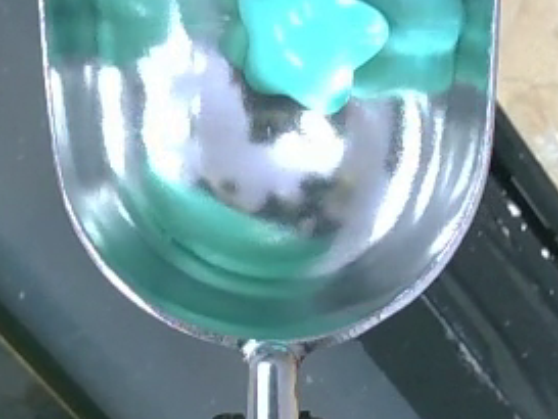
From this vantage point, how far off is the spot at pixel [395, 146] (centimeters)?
11.5 centimeters.

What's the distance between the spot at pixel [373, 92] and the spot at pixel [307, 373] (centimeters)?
33.1 centimeters.

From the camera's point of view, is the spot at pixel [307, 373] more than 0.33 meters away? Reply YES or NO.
YES.

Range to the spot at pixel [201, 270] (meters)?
0.116 meters.

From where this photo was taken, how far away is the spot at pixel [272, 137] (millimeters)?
115 millimeters.

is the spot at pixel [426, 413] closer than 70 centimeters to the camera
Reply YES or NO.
YES.

